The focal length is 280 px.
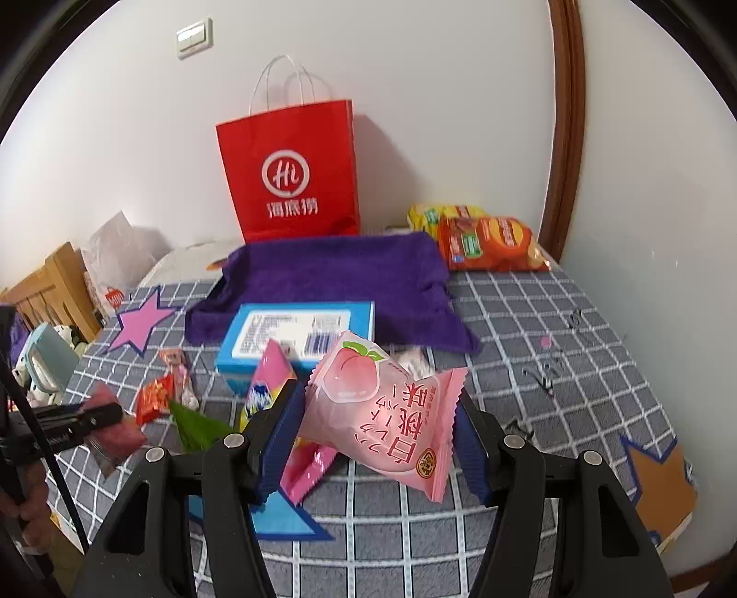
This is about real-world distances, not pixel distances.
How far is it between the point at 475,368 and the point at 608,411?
17.4 centimetres

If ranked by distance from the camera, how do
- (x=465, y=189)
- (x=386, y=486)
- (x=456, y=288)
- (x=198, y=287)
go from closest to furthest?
(x=386, y=486) → (x=456, y=288) → (x=198, y=287) → (x=465, y=189)

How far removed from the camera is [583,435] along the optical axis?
0.21 m

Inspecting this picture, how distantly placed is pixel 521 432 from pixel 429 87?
591 millimetres

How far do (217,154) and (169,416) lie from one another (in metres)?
0.53

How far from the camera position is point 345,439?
0.10 meters

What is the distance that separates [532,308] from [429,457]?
1.134ft

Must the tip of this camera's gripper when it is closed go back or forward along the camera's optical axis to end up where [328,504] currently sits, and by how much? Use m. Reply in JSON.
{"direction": "forward", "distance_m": 0.059}

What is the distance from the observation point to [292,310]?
0.959 ft

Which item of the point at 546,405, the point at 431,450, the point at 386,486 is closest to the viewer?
the point at 431,450

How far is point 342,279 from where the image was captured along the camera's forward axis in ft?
1.42

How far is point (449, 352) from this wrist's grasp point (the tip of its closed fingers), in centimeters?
20.4

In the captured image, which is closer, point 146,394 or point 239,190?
point 146,394

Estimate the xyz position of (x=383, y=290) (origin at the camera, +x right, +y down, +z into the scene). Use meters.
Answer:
(0.013, -0.032, 0.405)

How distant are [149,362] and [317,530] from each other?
1.076 feet

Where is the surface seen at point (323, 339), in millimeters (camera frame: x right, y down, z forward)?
(-47, 24, 259)

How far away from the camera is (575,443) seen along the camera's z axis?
20.5 cm

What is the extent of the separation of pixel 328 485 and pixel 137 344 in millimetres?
378

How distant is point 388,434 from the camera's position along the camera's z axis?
97mm

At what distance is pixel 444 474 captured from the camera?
0.10m

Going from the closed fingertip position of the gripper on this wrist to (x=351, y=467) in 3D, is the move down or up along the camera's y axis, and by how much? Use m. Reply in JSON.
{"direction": "down", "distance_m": 0.096}

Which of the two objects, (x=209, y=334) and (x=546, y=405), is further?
(x=209, y=334)

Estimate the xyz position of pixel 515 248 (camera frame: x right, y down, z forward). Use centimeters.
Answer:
(23.4, -10.7, 41.9)

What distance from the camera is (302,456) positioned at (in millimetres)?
200

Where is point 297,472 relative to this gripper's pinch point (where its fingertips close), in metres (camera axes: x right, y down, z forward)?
(-0.063, 0.092, 0.067)

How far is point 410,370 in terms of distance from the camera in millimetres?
274

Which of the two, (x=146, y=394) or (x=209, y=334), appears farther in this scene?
(x=209, y=334)
